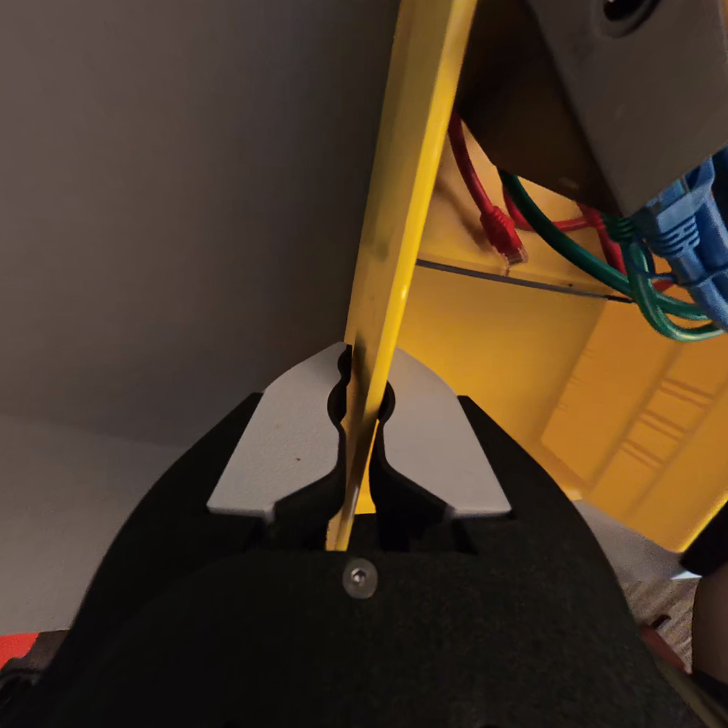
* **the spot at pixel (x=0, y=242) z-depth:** 13cm.
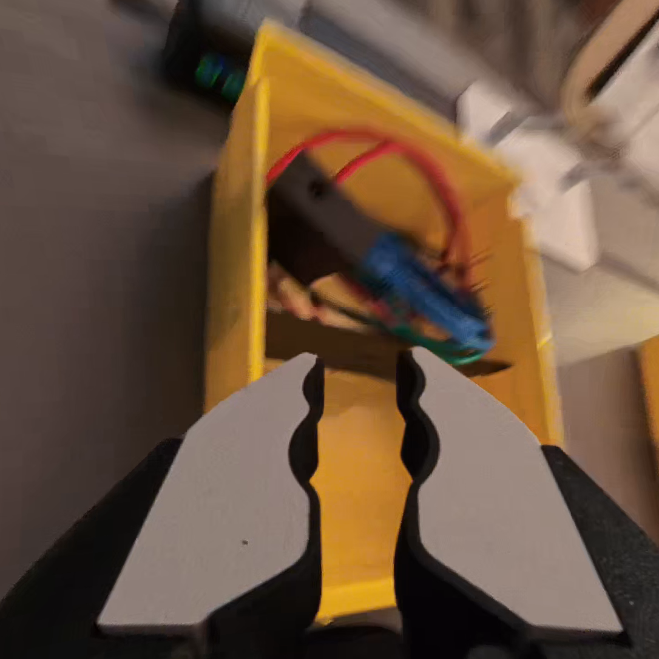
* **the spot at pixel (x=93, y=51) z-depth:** 34cm.
